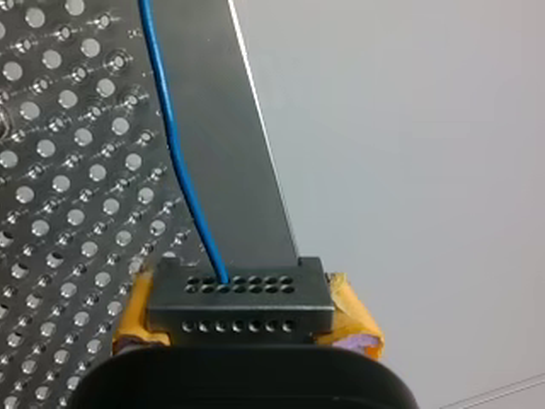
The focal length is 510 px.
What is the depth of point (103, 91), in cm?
26.1
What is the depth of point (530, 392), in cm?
117.0
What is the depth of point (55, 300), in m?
0.29
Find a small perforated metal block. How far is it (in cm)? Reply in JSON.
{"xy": [271, 307], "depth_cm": 11.1}
